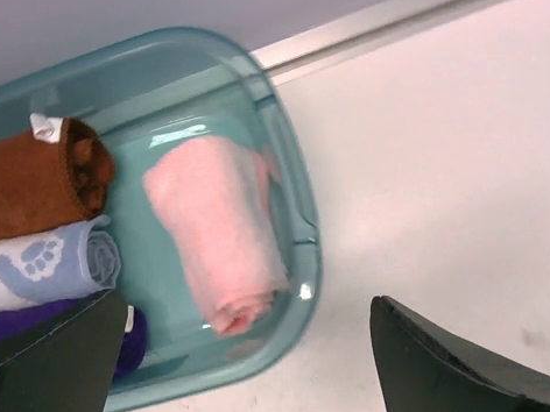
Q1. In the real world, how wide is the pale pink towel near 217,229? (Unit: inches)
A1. 2.8

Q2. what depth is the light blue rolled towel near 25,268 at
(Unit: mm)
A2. 341

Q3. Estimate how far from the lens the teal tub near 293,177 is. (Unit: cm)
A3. 30.0

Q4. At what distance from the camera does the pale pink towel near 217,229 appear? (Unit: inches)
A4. 12.4

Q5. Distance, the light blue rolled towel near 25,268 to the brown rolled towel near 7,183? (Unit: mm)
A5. 66

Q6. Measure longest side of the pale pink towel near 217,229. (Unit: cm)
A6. 13.4

